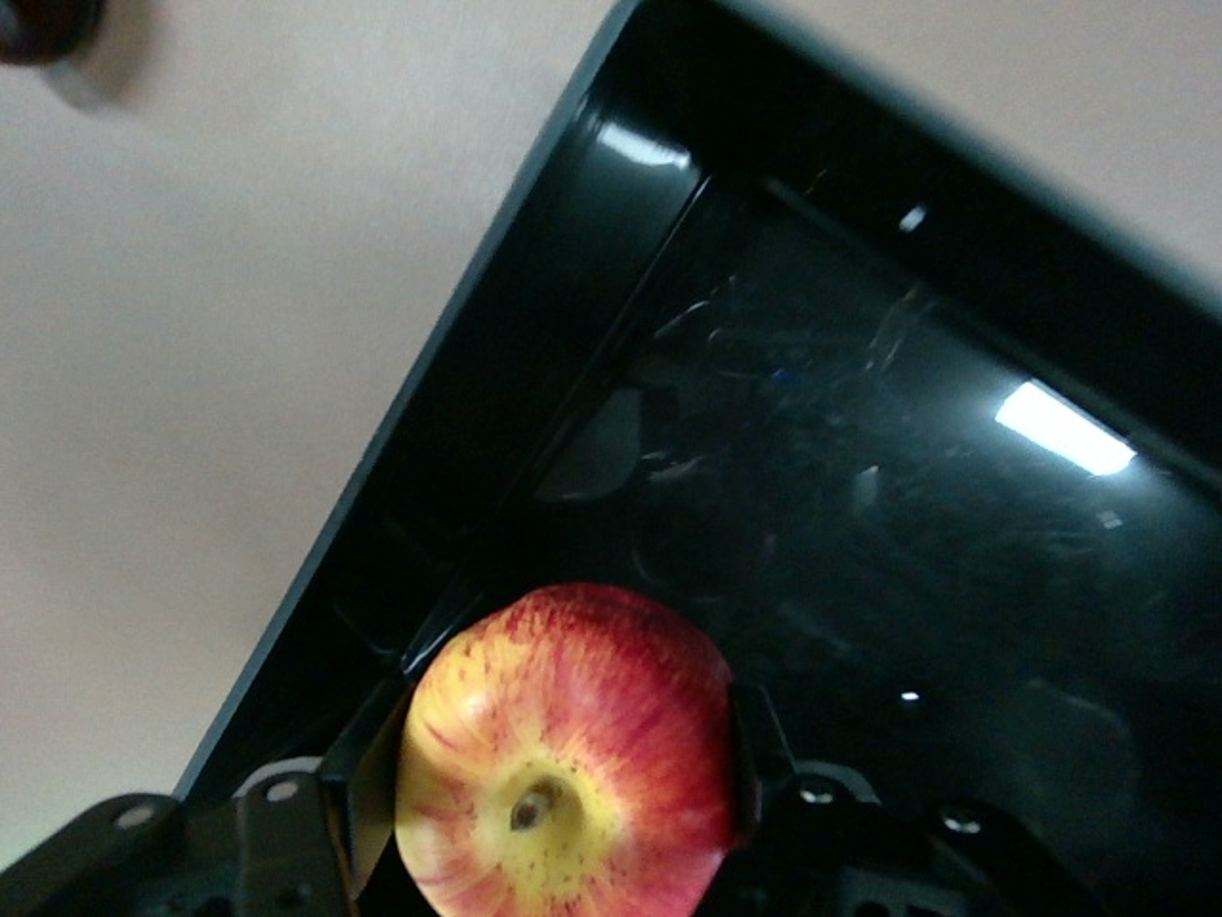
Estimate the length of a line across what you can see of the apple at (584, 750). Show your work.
Physical size ≈ 6.2 cm
Edges: (401, 750), (732, 750)
Size in the image = 732 - 401 = 331 px
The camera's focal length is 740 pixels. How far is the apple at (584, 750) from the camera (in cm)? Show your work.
Distance from the camera = focal length · physical size / size in the image = 740 · 6.2 / 331 = 13.9 cm
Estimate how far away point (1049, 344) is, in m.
0.195
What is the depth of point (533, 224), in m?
0.153
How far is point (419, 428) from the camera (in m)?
0.168
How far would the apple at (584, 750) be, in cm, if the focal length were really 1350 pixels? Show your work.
Distance from the camera = focal length · physical size / size in the image = 1350 · 6.2 / 331 = 25.3 cm
